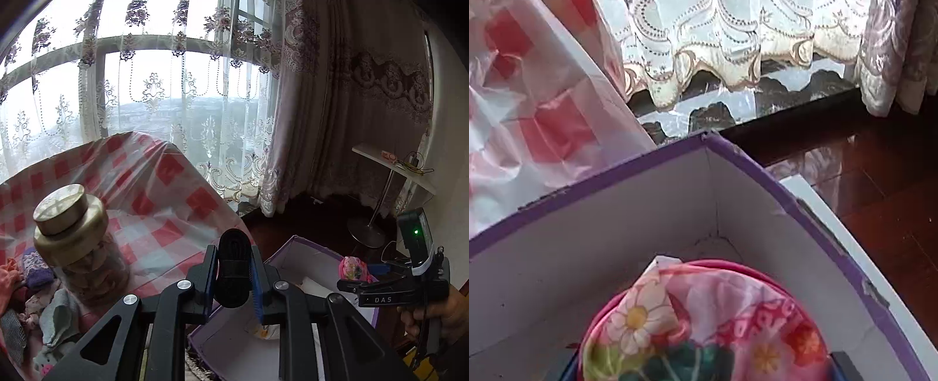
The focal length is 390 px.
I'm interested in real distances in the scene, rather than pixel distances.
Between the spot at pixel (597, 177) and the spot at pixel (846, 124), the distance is 105.3 cm.
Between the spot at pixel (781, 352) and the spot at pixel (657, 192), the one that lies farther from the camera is the spot at pixel (657, 192).
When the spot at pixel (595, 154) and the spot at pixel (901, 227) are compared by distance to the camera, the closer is the spot at pixel (595, 154).
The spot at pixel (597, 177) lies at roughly 23.4 cm from the camera.
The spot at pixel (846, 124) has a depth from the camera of 113.9 cm.
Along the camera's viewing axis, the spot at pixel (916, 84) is 94.1 cm out.
